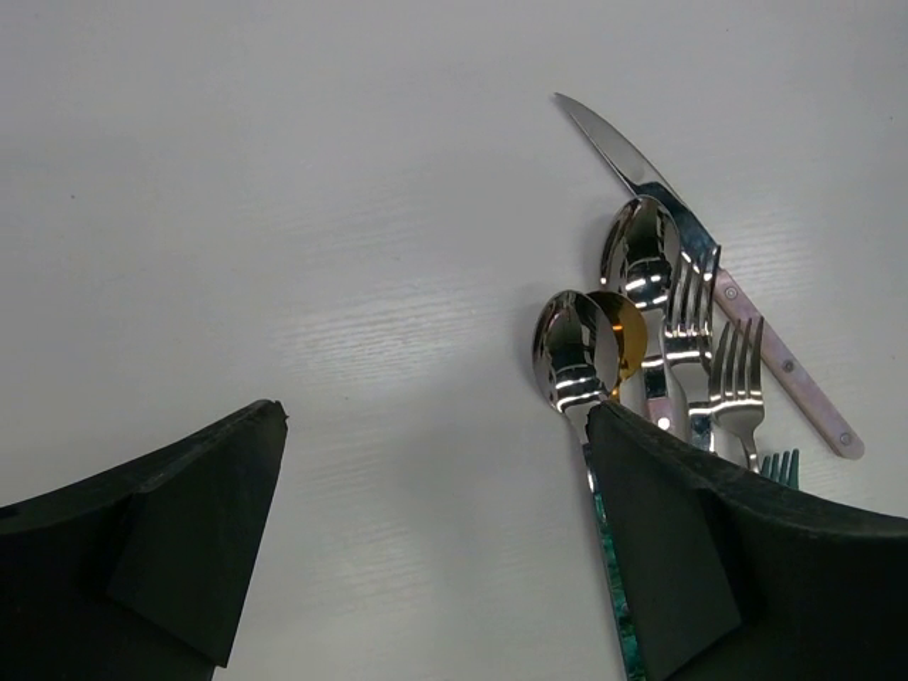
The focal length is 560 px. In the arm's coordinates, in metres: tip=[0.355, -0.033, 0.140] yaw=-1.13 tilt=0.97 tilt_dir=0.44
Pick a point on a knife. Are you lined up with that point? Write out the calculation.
Knife: pixel (641, 178)
Spot straight below the gripper: (449, 401)
Gap right in the picture ≈ 0.098 m
Gap up in the picture ≈ 0.110 m
Picture right, in the arm's axes = (cos(yaw), sin(yaw)) = (cos(-1.13), sin(-1.13)) = (0.427, -0.904)
Picture up, in the arm's axes = (-sin(yaw), cos(yaw)) = (0.904, 0.427)
Move = gap right × picture right + gap up × picture up = 0.098 × (0.427, -0.904) + 0.110 × (0.904, 0.427) = (0.141, -0.042) m
New position = tip + move = (0.355, -0.033) + (0.141, -0.042) = (0.496, -0.075) m
Length of the move = √(0.141² + (-0.042)²) = 0.147 m
Lined up (within 0.02 m)? 0.147 ≥ 0.02, so no
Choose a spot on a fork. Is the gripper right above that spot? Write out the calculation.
Fork: pixel (735, 396)
Spot straight below the gripper: (449, 401)
Gap right in the picture ≈ 0.141 m
Gap up in the picture ≈ 0.001 m
Picture right, in the arm's axes = (cos(yaw), sin(yaw)) = (cos(-1.13), sin(-1.13)) = (0.427, -0.904)
Picture up, in the arm's axes = (-sin(yaw), cos(yaw)) = (0.904, 0.427)
Move = gap right × picture right + gap up × picture up = 0.141 × (0.427, -0.904) + 0.001 × (0.904, 0.427) = (0.061, -0.127) m
New position = tip + move = (0.355, -0.033) + (0.061, -0.127) = (0.416, -0.160) m
Length of the move = √(0.061² + (-0.127)²) = 0.141 m
Lined up (within 0.02 m)? 0.141 ≥ 0.02, so no
